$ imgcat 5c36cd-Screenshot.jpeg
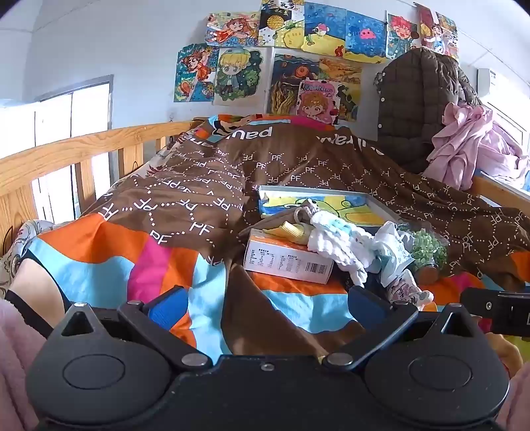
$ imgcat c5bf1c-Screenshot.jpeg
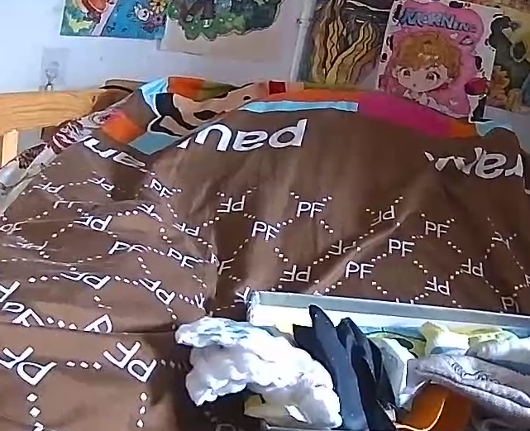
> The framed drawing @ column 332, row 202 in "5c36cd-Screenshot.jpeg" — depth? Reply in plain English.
707 millimetres from the camera.
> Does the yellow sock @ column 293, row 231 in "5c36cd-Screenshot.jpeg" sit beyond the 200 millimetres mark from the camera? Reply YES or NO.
YES
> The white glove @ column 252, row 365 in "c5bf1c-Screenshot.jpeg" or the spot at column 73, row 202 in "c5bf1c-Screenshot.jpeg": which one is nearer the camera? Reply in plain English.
The white glove @ column 252, row 365 in "c5bf1c-Screenshot.jpeg" is nearer the lens.
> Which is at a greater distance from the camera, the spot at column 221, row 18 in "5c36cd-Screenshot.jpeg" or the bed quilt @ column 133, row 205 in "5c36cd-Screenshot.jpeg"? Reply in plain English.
The spot at column 221, row 18 in "5c36cd-Screenshot.jpeg" is deeper.
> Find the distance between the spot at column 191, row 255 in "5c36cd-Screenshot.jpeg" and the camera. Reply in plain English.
Estimated at 327 millimetres.
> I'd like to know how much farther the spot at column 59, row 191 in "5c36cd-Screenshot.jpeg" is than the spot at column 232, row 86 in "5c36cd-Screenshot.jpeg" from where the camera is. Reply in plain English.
About 193 millimetres further away.
